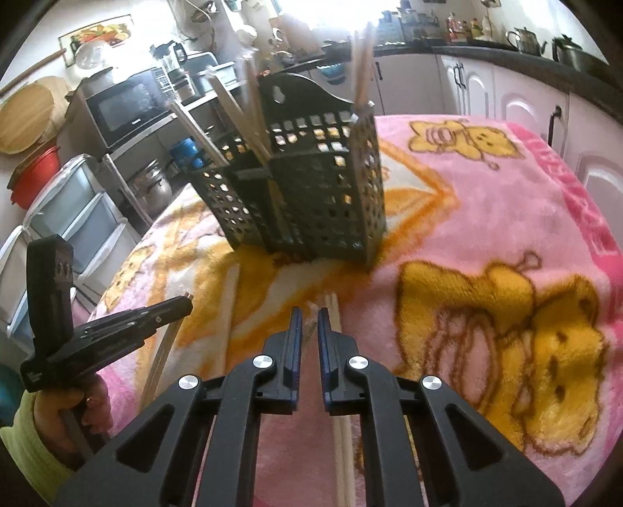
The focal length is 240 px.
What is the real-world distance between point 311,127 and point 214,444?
0.747 feet

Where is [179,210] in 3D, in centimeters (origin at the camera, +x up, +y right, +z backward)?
(9.0, -25.6, -41.6)

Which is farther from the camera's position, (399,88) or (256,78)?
(399,88)

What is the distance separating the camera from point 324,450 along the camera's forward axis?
0.113 m

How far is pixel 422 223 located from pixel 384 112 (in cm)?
146.2

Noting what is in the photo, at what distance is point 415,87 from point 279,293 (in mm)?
1541

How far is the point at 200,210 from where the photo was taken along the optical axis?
0.390 meters

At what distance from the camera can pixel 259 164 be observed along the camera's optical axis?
20.7 centimetres

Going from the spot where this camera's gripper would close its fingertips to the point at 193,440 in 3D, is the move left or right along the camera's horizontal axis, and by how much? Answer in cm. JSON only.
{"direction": "left", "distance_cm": 3.4}

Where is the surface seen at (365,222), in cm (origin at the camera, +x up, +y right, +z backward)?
(2.5, 4.1, -16.8)

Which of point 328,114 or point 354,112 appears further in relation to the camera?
point 328,114

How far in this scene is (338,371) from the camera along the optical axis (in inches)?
3.01

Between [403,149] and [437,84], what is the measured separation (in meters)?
1.288

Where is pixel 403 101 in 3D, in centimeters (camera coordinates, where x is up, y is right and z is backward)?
(97.7, 59.3, -119.3)

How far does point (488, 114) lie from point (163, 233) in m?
1.023

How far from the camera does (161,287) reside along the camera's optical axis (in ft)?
0.911

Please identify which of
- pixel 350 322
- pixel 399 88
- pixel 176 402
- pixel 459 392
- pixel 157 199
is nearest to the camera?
pixel 176 402

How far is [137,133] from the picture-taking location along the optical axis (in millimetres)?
707

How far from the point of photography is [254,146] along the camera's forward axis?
0.200 meters

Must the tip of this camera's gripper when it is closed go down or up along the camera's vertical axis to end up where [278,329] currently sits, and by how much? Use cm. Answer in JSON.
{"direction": "down", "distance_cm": 2.2}

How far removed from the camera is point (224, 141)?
0.240 m

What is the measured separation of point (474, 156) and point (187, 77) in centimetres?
133.2

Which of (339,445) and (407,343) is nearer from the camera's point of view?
(339,445)

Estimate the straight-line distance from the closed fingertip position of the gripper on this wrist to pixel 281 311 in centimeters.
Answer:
7.3

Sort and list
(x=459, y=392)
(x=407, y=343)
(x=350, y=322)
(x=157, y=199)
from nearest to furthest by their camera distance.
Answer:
(x=459, y=392), (x=407, y=343), (x=350, y=322), (x=157, y=199)

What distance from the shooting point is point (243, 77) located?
176mm

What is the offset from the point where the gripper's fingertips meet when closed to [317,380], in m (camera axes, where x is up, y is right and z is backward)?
(-0.049, 0.005, -0.020)
